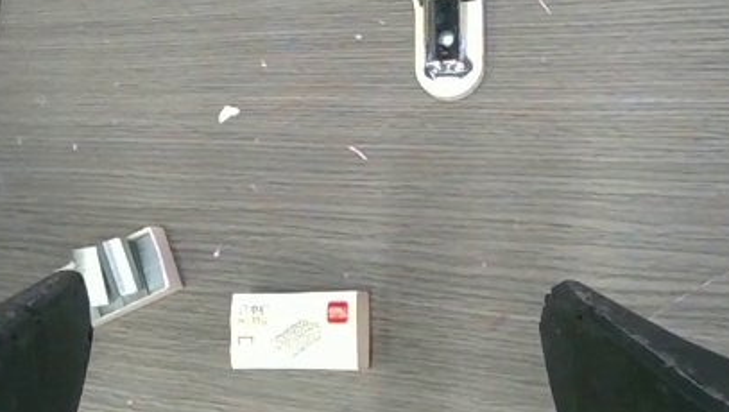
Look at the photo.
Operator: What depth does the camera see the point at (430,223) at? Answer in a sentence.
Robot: Along the camera's viewing axis, the point at (430,223) is 313 millimetres out.
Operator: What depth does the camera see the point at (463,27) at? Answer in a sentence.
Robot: Along the camera's viewing axis, the point at (463,27) is 307 millimetres out.
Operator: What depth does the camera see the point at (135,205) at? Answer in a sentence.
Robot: Along the camera's viewing axis, the point at (135,205) is 354 millimetres out.
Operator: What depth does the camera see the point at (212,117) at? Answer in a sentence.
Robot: Along the camera's viewing axis, the point at (212,117) is 348 millimetres out.
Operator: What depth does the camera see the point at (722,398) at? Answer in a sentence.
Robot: Along the camera's viewing axis, the point at (722,398) is 88 millimetres out.
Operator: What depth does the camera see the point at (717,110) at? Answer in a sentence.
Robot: Along the camera's viewing axis, the point at (717,110) is 288 millimetres out.
